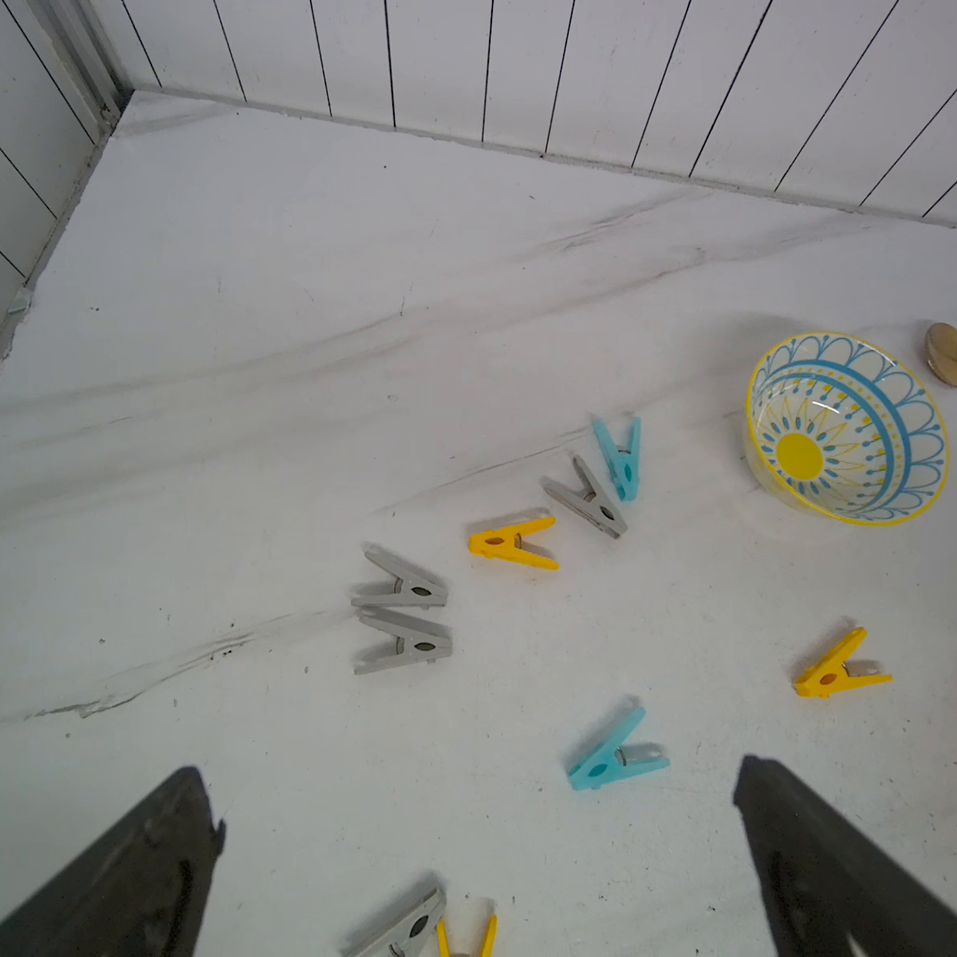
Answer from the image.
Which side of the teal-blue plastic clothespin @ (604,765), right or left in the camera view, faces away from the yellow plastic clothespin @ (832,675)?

left

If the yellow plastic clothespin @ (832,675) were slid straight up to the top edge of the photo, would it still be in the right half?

yes

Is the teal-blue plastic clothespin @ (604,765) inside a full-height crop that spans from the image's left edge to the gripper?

no

